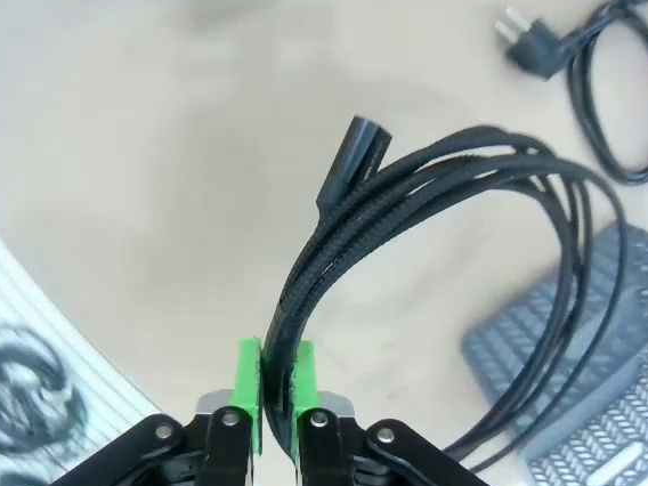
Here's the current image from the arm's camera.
How far from the camera would you say the spot at pixel (105, 437) is?

31.5cm

For this image, is the spot at pixel (358, 171) less than 23cm away from the camera? Write 1 for yes and 0 for no.

1

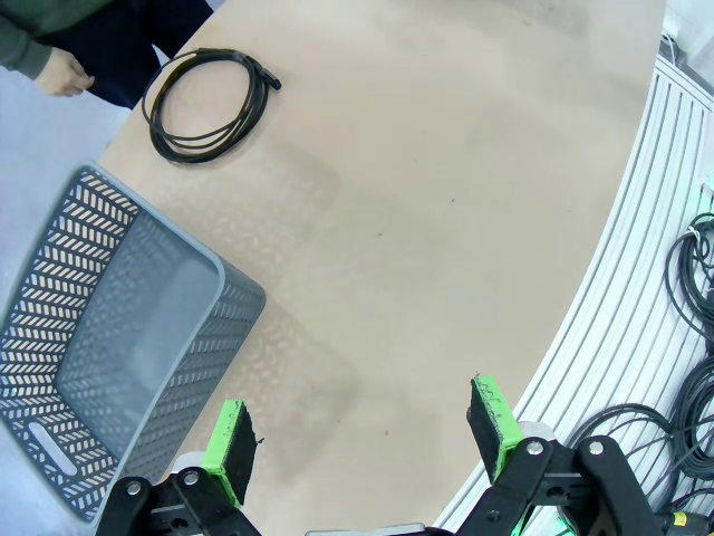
How far from the camera would you say the spot at pixel (573, 326) is?

49.4cm

For this image, is the spot at pixel (414, 16) less than 19cm away from the camera? Write 1 for yes and 0 for no.

0

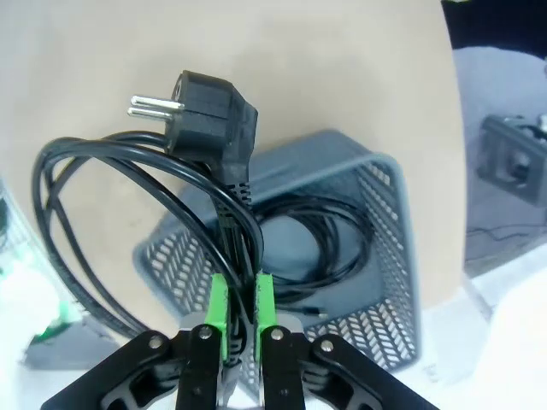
How far from the camera would you say the spot at pixel (540, 190) is?

102.6cm

For this image, is the spot at pixel (493, 113) less than 230cm away from the camera? Write 1 for yes and 0 for no.

1

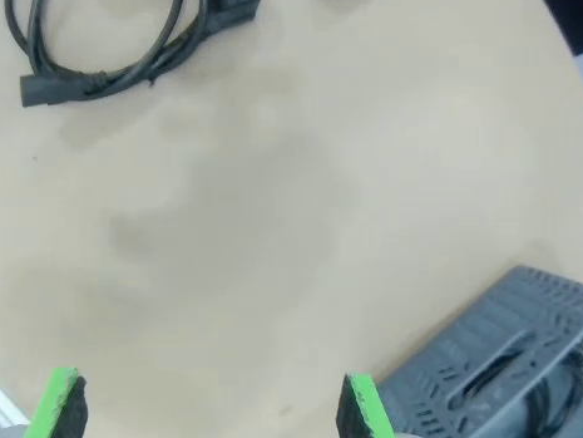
How far from the camera would you say the spot at pixel (192, 291) is?

33.1cm

For this image, is the spot at pixel (5, 419) less than 10cm away from the camera? Write 1 for yes and 0 for no.

0

